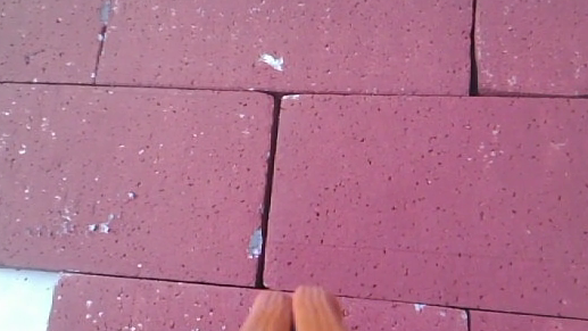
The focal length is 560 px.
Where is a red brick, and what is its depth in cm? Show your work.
Position in the image: (477, 203)
Edges: (463, 306), (471, 98)
Apparent span = √((471 - 463)² + (306 - 98)²) = 208 px
Physical span ≈ 11.7 cm
Depth = focal length · physical span / apparent span = 560 · 11.7 / 208 = 31.5 cm
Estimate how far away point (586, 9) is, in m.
0.324
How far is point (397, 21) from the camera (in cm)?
34.4
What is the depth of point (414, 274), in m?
0.304
